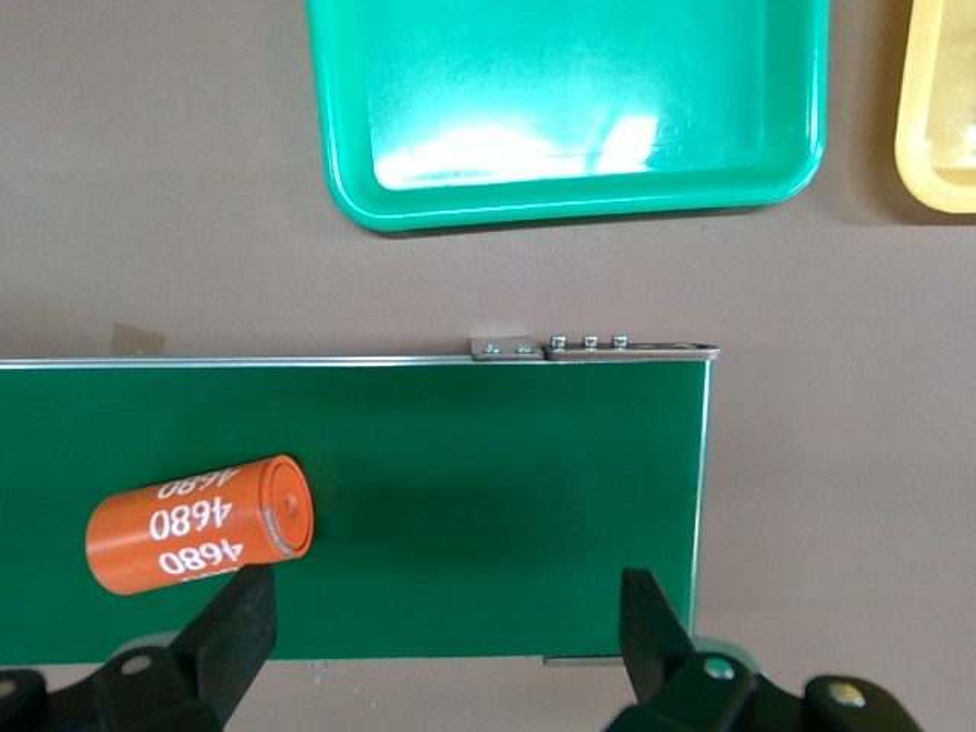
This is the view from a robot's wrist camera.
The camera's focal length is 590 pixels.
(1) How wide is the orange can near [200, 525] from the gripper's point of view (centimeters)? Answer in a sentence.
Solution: The real width of the orange can near [200, 525] is roughly 4.4cm.
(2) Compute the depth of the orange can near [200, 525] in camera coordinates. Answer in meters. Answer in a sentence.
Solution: Looking through the camera, the orange can near [200, 525] is about 0.248m away.
